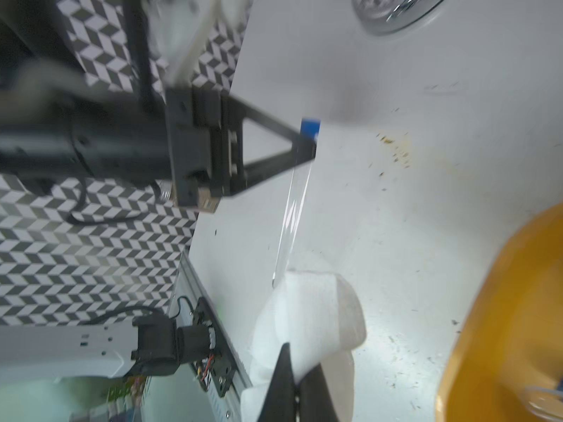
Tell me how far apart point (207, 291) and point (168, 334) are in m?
0.116

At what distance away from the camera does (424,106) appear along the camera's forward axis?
220 mm

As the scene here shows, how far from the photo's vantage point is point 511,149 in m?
0.167

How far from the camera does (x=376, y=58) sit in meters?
0.271

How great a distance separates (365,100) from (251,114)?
0.161 m

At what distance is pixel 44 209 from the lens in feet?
1.709

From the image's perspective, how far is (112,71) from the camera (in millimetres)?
508

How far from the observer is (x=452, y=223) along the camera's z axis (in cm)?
18.6

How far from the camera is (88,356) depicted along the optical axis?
316 millimetres

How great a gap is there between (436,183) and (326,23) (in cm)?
28.3

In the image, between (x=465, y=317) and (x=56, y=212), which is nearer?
(x=465, y=317)

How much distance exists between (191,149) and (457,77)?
224 mm

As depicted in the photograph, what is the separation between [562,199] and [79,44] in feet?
2.343

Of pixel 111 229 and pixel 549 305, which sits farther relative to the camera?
pixel 111 229

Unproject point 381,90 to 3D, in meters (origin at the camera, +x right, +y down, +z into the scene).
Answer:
(0.108, -0.120, 0.257)

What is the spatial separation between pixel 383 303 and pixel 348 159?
0.484ft

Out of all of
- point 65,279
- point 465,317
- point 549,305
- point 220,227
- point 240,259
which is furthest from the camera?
point 65,279

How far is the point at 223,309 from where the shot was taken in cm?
43.5

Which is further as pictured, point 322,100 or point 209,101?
point 322,100

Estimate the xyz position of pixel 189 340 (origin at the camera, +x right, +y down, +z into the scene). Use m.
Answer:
(-0.170, 0.225, 0.426)

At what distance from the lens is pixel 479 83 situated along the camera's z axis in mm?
190

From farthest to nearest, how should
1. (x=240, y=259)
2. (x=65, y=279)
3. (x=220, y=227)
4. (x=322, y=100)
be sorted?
(x=65, y=279), (x=220, y=227), (x=240, y=259), (x=322, y=100)

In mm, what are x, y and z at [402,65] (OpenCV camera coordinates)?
(123, -138, 246)
